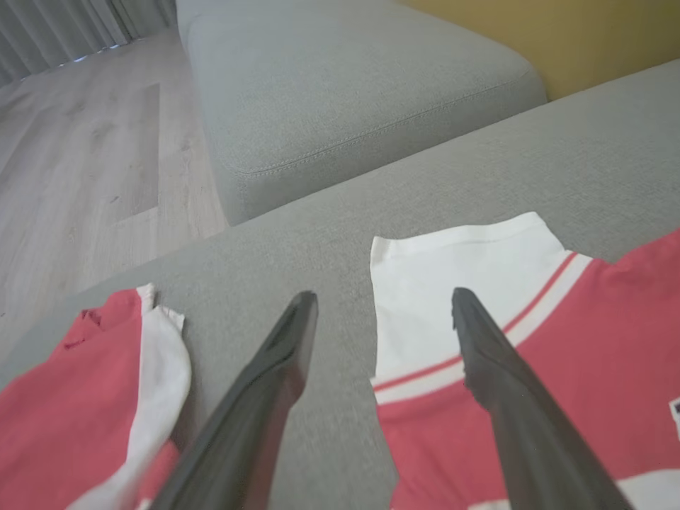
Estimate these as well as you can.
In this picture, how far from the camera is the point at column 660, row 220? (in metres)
0.222
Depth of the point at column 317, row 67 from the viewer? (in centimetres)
60.7
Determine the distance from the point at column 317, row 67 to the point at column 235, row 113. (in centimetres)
16.0
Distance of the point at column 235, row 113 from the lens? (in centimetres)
59.0
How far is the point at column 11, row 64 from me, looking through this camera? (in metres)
2.790
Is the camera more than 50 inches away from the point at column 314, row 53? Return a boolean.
False
